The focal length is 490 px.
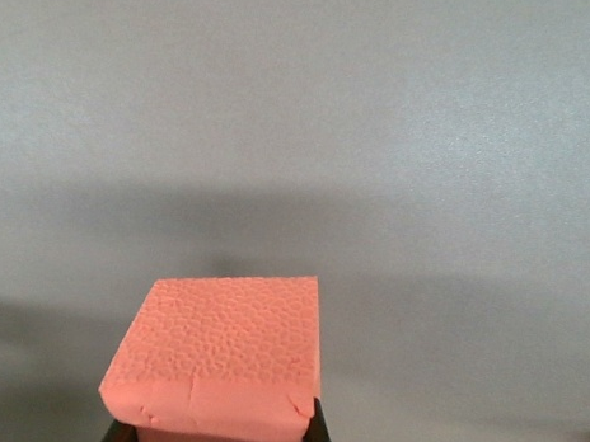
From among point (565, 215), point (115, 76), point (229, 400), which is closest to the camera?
point (229, 400)

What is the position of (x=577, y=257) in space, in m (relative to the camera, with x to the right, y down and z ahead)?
(0.146, 0.019, 0.266)

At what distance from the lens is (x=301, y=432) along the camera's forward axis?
12.2cm

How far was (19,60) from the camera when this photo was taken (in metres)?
0.299

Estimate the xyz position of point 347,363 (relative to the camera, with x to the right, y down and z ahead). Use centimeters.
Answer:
(3.1, 8.4, 28.8)

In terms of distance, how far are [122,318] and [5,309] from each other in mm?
88

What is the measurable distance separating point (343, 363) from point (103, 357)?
15.6 centimetres

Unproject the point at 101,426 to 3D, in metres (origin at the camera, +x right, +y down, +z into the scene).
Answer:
(-0.131, 0.139, 0.316)

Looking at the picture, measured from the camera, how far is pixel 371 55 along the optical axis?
0.270m

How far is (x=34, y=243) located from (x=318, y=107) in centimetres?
20.2

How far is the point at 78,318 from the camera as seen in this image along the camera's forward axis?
12.21 inches

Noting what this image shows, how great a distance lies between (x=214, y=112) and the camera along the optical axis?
0.285m

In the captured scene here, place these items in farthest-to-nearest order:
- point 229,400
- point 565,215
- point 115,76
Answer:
1. point 115,76
2. point 565,215
3. point 229,400

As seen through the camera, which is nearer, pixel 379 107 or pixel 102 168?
pixel 379 107

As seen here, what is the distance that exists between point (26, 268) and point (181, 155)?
0.134m

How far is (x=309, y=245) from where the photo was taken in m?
0.285

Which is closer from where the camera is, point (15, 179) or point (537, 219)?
point (537, 219)

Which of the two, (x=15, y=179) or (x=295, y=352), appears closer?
(x=295, y=352)

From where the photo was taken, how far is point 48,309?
0.313 meters

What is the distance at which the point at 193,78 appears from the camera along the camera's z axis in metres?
0.285

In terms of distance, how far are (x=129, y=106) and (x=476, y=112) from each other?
19.6cm

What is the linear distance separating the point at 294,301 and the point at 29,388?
266mm

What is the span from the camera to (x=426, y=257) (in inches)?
10.89
